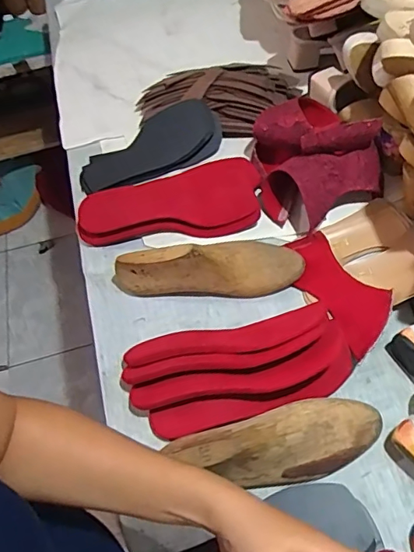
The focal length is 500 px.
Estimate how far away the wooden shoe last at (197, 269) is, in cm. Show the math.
Edge pixels: (114, 268), (305, 268)
Physical size ~ 24.1 cm
Size in pixels = 305 - 114 = 191 px
Distance = focal length * physical size / size in pixels = 500 * 24.1 / 191 = 63.1 cm
